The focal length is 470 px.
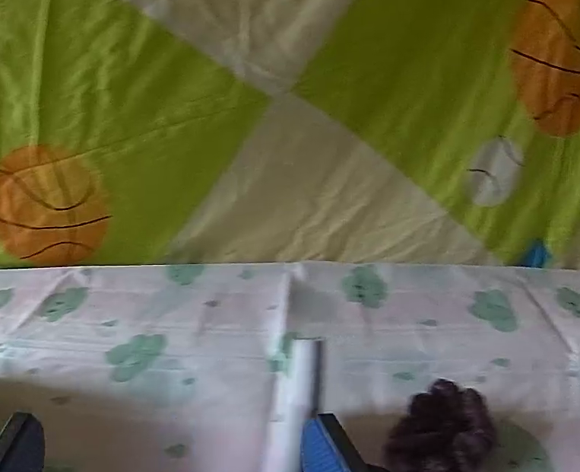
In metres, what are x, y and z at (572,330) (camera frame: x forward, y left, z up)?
(0.345, -0.249, -0.068)

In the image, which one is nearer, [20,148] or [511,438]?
[511,438]

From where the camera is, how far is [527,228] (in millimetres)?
454

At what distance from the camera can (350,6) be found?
370 mm

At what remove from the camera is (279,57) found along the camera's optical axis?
0.387m

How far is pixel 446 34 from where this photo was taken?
15.40 inches

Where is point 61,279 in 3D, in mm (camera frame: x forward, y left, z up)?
(455, 242, -44)

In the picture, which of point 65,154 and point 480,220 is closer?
point 65,154

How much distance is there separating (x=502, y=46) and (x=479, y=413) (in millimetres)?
334

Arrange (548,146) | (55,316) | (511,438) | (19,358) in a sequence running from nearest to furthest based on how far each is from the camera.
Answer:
1. (511,438)
2. (19,358)
3. (55,316)
4. (548,146)

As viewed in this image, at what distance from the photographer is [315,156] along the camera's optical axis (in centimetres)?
43.9

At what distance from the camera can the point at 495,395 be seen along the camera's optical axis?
27.8cm

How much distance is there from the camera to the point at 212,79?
392 millimetres

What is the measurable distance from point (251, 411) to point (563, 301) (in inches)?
12.45

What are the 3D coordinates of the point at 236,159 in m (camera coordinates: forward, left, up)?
(0.433, 0.049, 0.072)

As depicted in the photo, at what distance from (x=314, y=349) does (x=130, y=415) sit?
12.7 cm

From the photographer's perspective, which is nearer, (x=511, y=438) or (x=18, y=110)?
(x=511, y=438)

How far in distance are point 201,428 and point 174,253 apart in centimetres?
25.3

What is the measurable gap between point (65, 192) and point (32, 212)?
4.9 cm

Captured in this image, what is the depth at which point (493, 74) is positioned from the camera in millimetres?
402

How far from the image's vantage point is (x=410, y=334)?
0.352 m

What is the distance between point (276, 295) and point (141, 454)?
204 millimetres

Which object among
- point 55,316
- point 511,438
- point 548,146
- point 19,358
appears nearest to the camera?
point 511,438
